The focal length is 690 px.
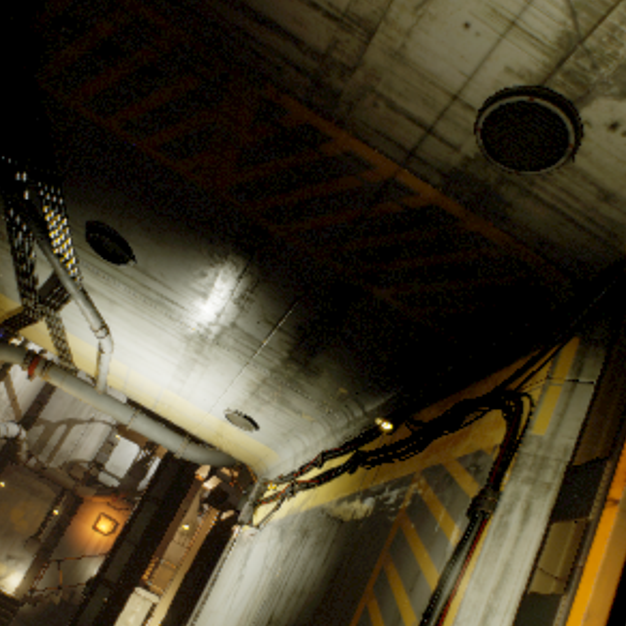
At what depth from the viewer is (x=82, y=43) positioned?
7.49m

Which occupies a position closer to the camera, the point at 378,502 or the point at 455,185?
the point at 455,185

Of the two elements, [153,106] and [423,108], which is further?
[153,106]

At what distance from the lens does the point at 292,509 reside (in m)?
12.6

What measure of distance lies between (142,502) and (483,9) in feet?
62.7

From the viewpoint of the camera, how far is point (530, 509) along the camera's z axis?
19.1 ft

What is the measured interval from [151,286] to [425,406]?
197 inches

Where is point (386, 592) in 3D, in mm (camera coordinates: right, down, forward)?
(770, 2915, 6854)

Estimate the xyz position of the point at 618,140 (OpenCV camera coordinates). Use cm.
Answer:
(233, -127, 584)

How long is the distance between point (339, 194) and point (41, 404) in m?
23.8

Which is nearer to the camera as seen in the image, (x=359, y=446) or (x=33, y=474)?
(x=359, y=446)

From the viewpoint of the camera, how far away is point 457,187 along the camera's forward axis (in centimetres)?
690

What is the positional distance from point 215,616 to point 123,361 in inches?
233

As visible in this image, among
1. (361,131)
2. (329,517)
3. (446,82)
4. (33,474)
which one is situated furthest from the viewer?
(33,474)

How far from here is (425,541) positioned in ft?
22.3

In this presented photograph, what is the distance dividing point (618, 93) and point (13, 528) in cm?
2650

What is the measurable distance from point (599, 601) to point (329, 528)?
5927 millimetres

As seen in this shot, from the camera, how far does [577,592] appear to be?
4430mm

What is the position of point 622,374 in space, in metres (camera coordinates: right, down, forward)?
(2.49, 0.54, 5.80)

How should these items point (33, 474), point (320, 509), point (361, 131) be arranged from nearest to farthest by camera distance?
point (361, 131), point (320, 509), point (33, 474)

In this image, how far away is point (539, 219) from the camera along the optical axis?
6.79m

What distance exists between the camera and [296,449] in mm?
14543

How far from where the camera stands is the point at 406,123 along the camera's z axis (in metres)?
6.56
